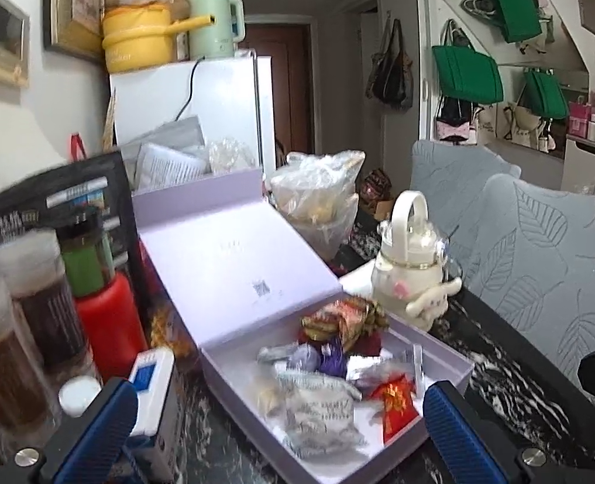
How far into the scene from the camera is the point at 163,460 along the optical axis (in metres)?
0.262

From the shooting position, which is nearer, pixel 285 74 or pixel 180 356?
pixel 180 356

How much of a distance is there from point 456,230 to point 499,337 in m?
0.336

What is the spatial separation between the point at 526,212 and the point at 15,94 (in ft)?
3.200

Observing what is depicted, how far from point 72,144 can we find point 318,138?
349.7 cm

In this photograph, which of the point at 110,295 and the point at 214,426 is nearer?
the point at 110,295

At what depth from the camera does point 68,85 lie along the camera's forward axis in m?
0.739

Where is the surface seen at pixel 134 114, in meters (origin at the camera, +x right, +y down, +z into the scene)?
(-0.489, -0.403, 0.973)

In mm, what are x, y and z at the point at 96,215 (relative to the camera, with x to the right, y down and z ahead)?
(-189, -29, 302)

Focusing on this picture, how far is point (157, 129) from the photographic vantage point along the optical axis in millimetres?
637

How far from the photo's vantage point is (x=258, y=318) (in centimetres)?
42.8

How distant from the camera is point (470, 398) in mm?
365

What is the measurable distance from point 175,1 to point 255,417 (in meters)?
1.285

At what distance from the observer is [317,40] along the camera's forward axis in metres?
3.544

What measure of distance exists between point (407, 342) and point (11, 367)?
1.360 ft

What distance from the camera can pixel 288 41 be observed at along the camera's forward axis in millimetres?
3617

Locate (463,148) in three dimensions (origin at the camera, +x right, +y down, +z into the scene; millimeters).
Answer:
(508, -293, 993)

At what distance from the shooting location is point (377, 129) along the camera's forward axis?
9.136ft

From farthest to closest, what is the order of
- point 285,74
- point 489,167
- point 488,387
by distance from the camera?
point 285,74 > point 489,167 > point 488,387

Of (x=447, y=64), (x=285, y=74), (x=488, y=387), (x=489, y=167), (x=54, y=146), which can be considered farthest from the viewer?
(x=285, y=74)

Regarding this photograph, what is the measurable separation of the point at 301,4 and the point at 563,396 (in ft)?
11.954

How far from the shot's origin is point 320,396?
1.004 ft

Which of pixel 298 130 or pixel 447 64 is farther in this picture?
pixel 298 130
